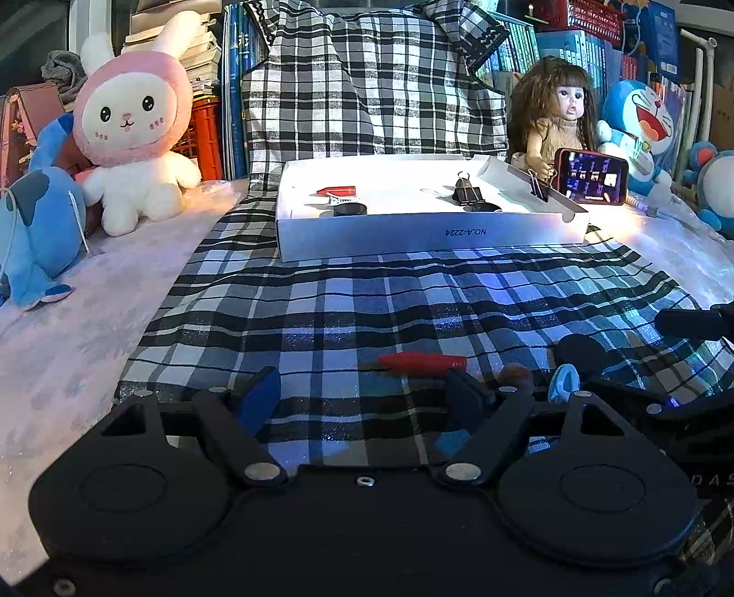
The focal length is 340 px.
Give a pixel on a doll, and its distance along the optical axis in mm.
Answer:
(558, 124), 443 mm

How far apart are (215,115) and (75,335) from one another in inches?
15.42

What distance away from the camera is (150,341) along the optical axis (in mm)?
182

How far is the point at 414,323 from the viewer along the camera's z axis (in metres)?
0.203

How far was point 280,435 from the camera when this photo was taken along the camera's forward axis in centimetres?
14.0

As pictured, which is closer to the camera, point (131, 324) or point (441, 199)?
point (131, 324)

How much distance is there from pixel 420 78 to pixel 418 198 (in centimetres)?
22.4

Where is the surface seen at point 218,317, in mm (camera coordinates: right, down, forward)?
(-92, 18, 200)

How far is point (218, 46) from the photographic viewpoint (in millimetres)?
388

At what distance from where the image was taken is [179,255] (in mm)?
287

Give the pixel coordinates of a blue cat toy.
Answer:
[642,120]

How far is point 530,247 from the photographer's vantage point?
286 mm

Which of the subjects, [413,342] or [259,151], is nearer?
[413,342]

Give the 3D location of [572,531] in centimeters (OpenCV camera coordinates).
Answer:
(3.4, 3.9, 3.7)

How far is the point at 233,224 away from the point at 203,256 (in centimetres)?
6.8

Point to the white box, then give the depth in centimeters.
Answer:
(431,232), 26.8 centimeters

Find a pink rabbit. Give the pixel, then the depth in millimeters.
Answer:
(133,124), 297 millimeters

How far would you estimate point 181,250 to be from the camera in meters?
0.293

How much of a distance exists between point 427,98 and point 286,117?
0.211 m

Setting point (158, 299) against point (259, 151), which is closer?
point (158, 299)

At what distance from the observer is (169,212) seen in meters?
0.372

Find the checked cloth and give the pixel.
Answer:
[367,312]

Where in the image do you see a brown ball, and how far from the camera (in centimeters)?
(515, 374), 15.2 centimeters
